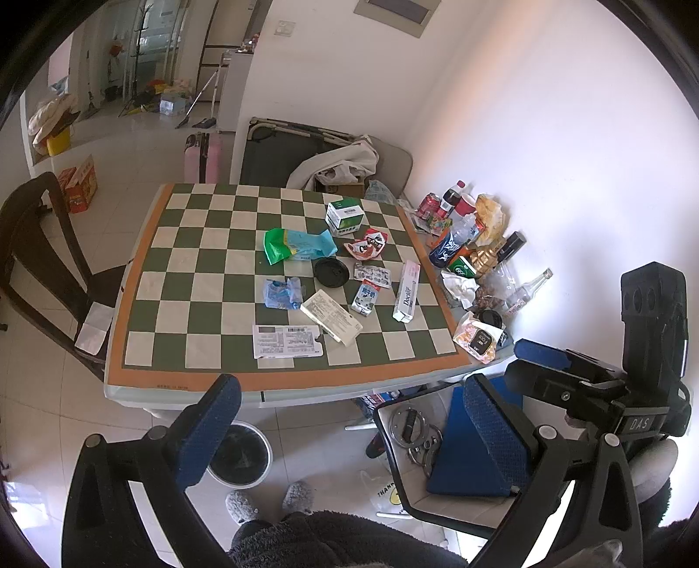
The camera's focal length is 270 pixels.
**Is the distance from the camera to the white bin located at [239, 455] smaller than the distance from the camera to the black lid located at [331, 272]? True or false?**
False

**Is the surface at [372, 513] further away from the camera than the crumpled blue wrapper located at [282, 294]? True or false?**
True

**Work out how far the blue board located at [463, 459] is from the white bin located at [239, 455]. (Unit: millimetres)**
~822 mm

